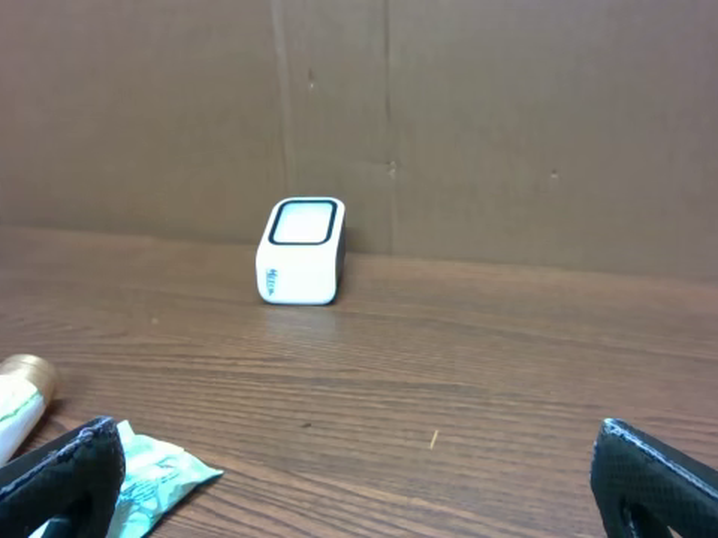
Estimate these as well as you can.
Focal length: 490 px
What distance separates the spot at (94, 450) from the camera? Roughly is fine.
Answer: Around 3 in
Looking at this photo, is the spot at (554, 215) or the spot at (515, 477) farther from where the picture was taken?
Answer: The spot at (554, 215)
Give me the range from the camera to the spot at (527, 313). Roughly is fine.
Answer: Around 20 in
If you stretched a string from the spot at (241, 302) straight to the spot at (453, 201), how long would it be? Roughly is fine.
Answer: Around 11 in
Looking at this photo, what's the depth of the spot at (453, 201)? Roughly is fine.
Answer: Around 24 in
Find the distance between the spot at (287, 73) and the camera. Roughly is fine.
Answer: Around 24 in
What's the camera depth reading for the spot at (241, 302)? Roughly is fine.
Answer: Around 22 in
